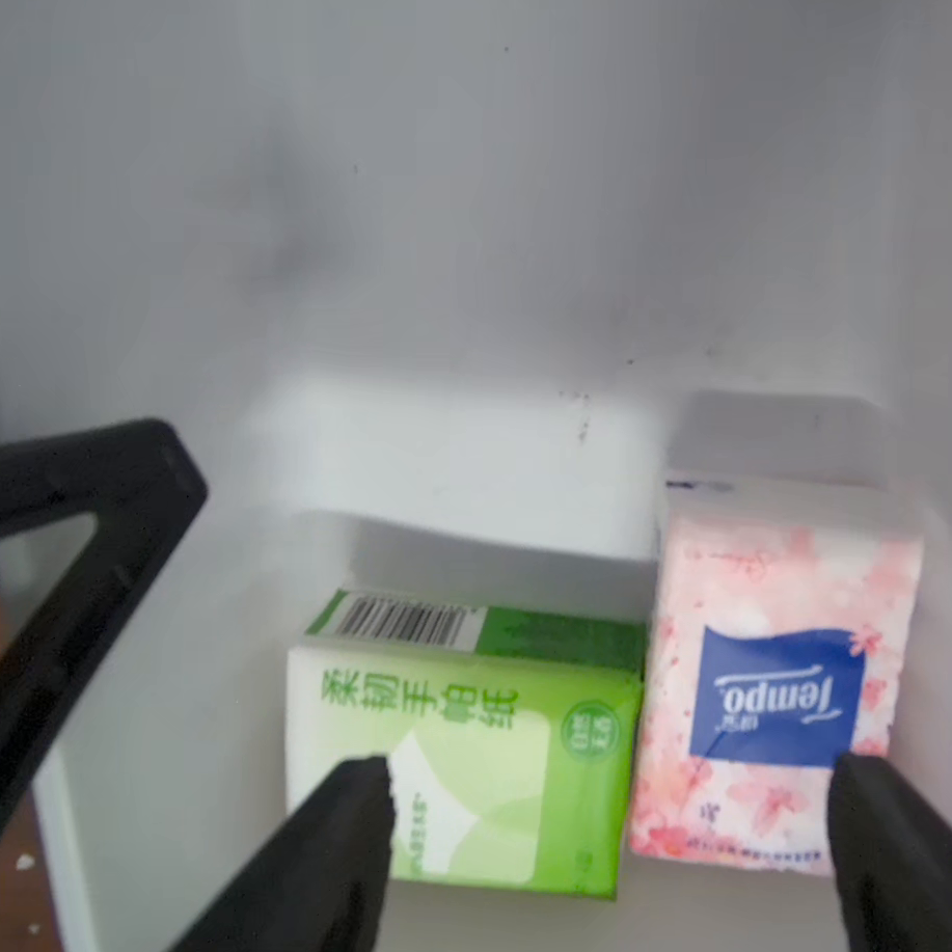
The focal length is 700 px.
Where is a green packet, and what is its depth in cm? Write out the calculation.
Position in the image: (490, 696)
Opposite edges: (287, 724), (630, 762)
Apparent span = sqrt((630 - 287)**2 + (762 - 724)**2) = 345 px
Actual span ~ 7.2 cm
Depth = focal length * actual span / apparent span = 700 * 7.2 / 345 = 14.6 cm
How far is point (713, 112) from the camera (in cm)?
15.2
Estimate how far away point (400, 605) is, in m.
0.16
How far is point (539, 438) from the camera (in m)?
0.16
